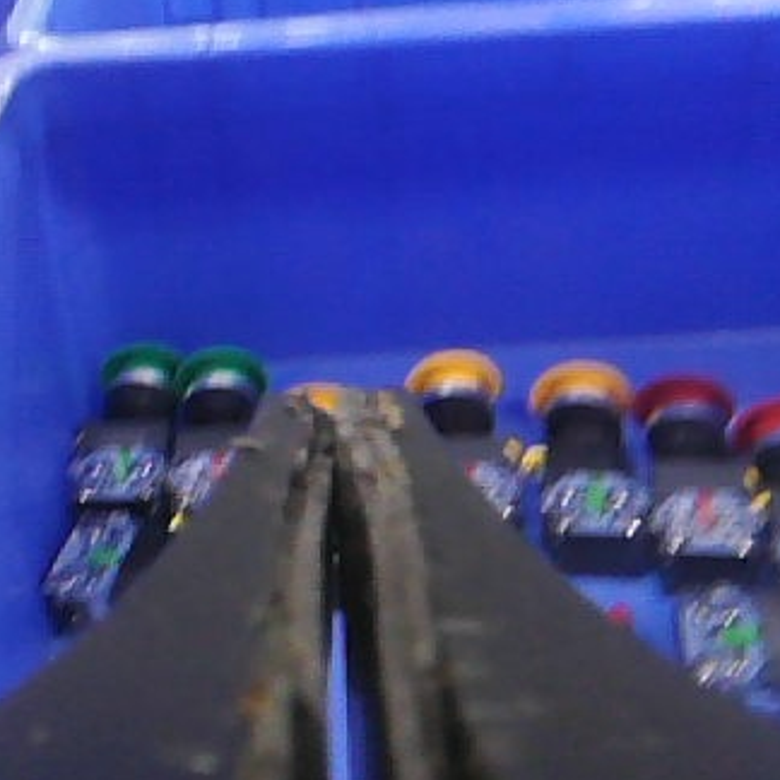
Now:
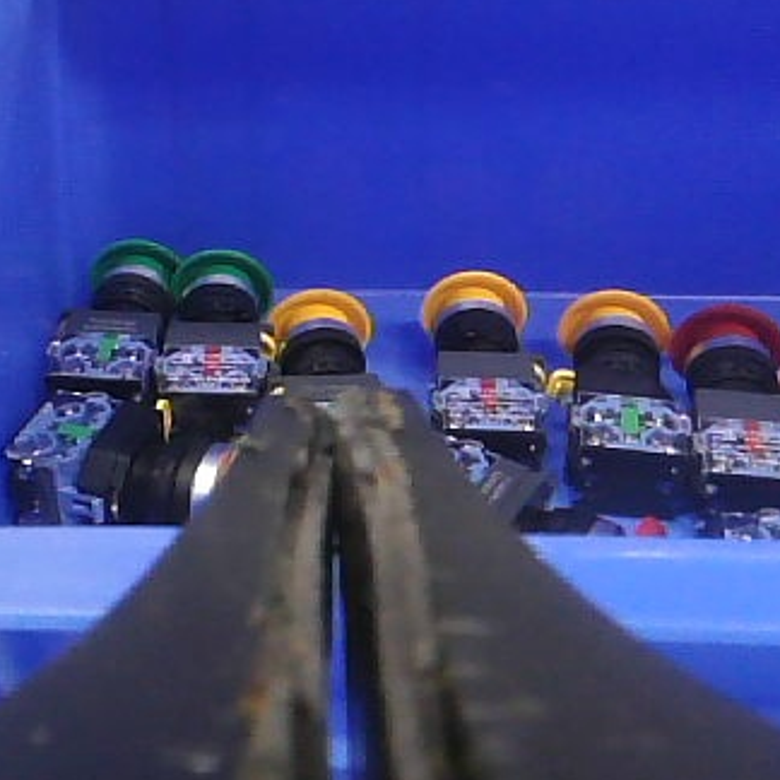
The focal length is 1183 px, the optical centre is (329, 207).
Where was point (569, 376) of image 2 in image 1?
[541, 451]
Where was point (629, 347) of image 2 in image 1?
[593, 422]
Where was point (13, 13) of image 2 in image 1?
[7, 182]
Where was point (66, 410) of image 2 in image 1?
[92, 535]
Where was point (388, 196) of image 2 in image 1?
[366, 281]
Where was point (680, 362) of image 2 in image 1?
[640, 425]
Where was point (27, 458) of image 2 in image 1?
[63, 588]
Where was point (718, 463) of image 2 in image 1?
[674, 538]
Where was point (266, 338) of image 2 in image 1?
hidden
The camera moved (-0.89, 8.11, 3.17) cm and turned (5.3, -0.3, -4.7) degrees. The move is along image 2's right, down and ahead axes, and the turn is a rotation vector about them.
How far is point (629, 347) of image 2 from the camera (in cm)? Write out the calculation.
In image 1: (593, 422)
Lens distortion: small
Without the rotation = (593, 422) rotated by (-5.3, 0.3, 4.7) degrees = (582, 559)
Shift in y = 559 - 347 = 212 px
Pixels from centre = 559 - 207 = 352 px
Depth = (focal length · move down - pixels from centre · move ahead) / shift = (1183 · 8.11 - 352 · 3.17) / 212 = (9594.13 - 1115.84) / 212 = 8478.29 / 212 = 40.0 cm
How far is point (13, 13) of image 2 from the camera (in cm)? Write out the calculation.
In image 1: (7, 182)
Lens distortion: small
Without the rotation = (7, 182) rotated by (-5.3, 0.3, 4.7) degrees = (12, 265)
Shift in y = 265 - 13 = 252 px
Pixels from centre = 265 - 207 = 58 px
Depth = (focal length · move down - pixels from centre · move ahead) / shift = (1183 · 8.11 - 58 · 3.17) / 252 = (9594.13 - 183.86) / 252 = 9410.27 / 252 = 37.3 cm
